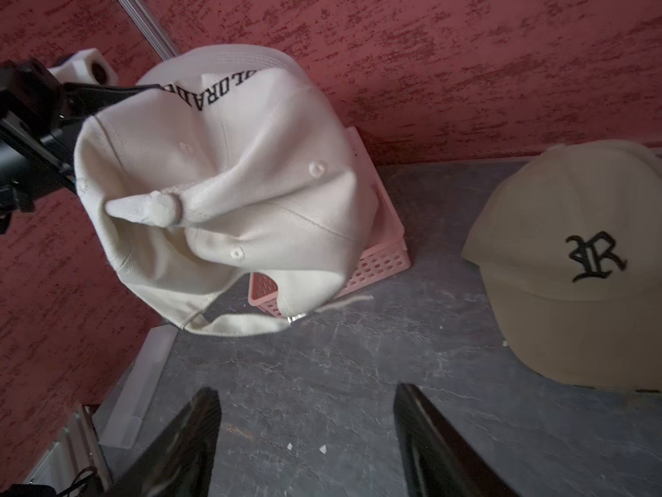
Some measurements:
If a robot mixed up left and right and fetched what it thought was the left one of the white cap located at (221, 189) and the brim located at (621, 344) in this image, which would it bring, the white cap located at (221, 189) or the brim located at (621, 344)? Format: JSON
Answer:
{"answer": "the brim"}
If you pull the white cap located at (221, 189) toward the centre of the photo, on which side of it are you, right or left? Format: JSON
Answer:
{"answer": "right"}
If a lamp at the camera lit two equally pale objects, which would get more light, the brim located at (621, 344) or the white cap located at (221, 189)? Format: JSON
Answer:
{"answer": "the white cap"}
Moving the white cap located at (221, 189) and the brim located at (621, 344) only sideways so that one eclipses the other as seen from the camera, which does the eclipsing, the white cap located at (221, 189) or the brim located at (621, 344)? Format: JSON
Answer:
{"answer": "the white cap"}
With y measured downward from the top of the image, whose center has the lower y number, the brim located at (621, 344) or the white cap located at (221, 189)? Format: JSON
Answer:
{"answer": "the white cap"}
